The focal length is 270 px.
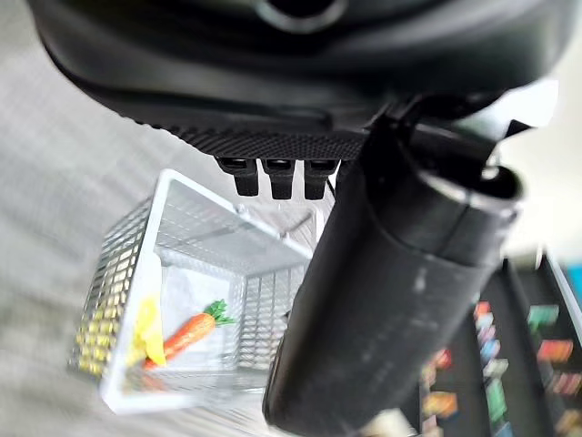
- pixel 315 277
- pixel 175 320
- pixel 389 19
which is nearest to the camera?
pixel 389 19

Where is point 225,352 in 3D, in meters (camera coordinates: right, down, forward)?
(-0.168, 0.256, 0.581)

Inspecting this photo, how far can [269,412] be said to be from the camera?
0.416ft

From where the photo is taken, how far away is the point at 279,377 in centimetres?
10.2

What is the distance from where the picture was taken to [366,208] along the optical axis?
0.059 m

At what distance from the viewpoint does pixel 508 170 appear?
2.06 inches

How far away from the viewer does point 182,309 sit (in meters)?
0.529

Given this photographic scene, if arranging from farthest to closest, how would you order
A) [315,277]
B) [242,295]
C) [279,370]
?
[242,295] > [279,370] > [315,277]

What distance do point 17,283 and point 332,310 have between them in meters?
0.761

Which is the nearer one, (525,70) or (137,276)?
(525,70)

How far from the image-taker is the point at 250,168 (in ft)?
0.462

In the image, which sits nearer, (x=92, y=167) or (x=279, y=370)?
(x=279, y=370)

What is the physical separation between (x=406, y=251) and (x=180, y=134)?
2.82 inches

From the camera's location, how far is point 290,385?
0.096 meters

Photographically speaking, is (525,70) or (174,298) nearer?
(525,70)

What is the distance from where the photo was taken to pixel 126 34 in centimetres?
4.0

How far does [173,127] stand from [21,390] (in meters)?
0.766

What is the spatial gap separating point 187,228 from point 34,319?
412 mm

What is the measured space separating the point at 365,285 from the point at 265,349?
0.564 meters

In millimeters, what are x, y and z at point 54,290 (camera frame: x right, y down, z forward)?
(-551, 131, 601)

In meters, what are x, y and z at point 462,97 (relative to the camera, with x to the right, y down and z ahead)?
(0.028, -0.024, 0.050)

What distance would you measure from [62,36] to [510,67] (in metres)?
0.068

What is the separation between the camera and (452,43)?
3.9 cm
